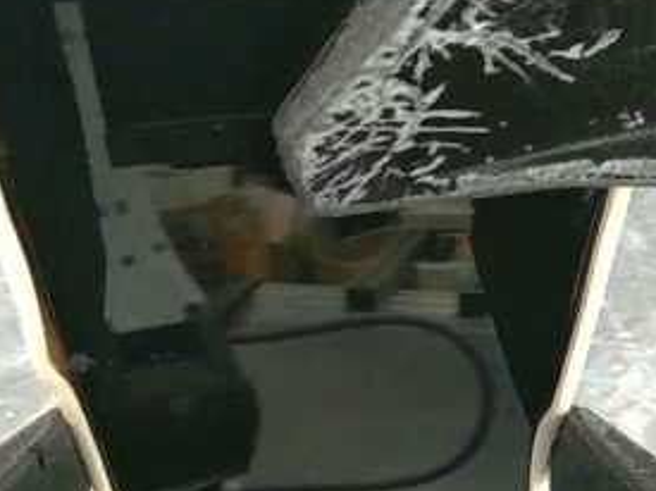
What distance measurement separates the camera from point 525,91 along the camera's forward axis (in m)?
0.09

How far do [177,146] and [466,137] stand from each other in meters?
0.03

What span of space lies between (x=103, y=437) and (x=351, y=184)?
59 millimetres

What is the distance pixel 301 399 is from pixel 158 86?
0.178 ft

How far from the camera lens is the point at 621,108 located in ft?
0.30

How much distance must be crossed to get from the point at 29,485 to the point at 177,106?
5.0 cm

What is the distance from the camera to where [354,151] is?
9.8 cm

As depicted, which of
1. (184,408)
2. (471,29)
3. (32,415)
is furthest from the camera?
(32,415)

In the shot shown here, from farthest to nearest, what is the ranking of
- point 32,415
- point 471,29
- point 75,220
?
point 32,415, point 75,220, point 471,29

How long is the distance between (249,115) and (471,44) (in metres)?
0.03

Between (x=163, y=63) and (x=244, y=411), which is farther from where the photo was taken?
(x=244, y=411)

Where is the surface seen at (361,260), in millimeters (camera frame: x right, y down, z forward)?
(4, 2, 120)

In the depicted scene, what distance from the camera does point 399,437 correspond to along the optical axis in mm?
141

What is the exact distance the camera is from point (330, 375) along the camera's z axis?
5.22 inches

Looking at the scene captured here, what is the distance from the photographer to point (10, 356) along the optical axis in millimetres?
379

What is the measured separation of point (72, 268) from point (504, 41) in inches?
2.33

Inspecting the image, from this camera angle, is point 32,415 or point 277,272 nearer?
point 277,272

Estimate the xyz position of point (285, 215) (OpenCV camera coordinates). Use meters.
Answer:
(-0.005, -0.003, 0.114)

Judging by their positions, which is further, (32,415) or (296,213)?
(32,415)

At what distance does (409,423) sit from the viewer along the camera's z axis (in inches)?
5.49

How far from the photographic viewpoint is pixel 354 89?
0.09 m

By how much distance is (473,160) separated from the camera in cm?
9.8

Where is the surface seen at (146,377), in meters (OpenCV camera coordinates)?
(-0.025, 0.018, 0.129)
